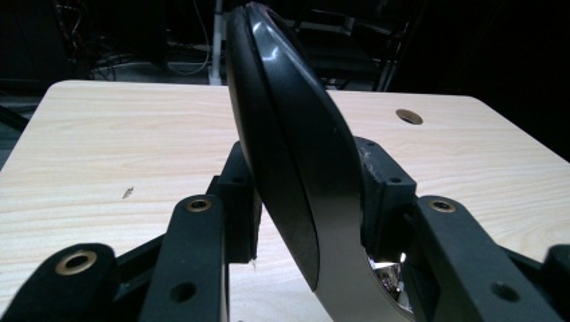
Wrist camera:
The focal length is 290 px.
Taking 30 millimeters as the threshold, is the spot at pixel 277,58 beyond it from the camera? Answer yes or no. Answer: Yes.
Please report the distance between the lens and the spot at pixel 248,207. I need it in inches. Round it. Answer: 3 inches.
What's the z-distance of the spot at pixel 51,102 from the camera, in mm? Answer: 361 millimeters.
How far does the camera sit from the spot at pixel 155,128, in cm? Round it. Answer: 36 centimeters.
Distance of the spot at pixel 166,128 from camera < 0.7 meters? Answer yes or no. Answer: Yes.
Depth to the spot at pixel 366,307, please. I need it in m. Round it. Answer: 0.10 meters.
